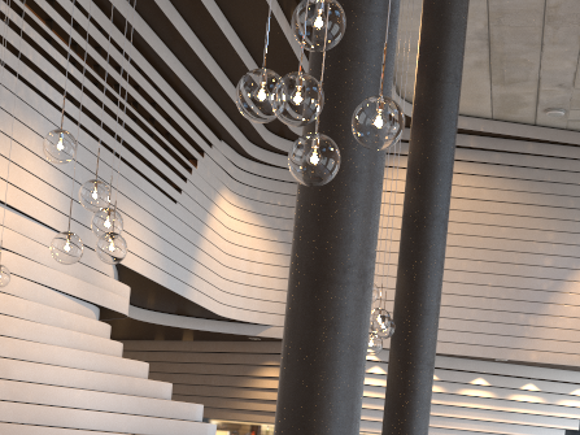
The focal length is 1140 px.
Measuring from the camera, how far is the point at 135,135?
42.1 feet

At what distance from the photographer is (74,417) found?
9867 mm

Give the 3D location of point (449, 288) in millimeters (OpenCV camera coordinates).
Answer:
(2384, 1075, 17382)

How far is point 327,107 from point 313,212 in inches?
17.8

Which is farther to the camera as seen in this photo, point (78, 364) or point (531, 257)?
point (531, 257)

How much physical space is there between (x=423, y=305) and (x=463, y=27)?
227cm

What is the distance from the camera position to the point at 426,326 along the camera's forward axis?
9.25m

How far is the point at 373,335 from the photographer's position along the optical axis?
8039 millimetres

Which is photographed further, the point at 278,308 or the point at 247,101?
the point at 278,308

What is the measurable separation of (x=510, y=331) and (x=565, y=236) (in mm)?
1630

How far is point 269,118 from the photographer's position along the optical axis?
3790mm

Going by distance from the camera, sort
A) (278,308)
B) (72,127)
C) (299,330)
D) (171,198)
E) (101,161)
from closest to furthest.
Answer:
(299,330) → (72,127) → (101,161) → (171,198) → (278,308)

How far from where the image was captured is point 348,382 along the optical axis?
4.88m

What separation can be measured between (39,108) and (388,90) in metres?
5.64

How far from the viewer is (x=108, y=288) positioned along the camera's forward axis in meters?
12.0

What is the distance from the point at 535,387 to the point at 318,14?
50.4ft

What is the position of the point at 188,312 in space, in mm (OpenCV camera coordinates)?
(-1452, 1344, 16460)

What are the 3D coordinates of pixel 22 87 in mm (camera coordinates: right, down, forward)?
(-2240, -1069, 9840)

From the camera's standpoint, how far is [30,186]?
10.0 meters

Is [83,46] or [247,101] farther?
[83,46]

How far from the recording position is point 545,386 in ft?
59.8

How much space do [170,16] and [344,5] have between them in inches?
298

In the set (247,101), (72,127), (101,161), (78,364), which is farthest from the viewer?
(101,161)
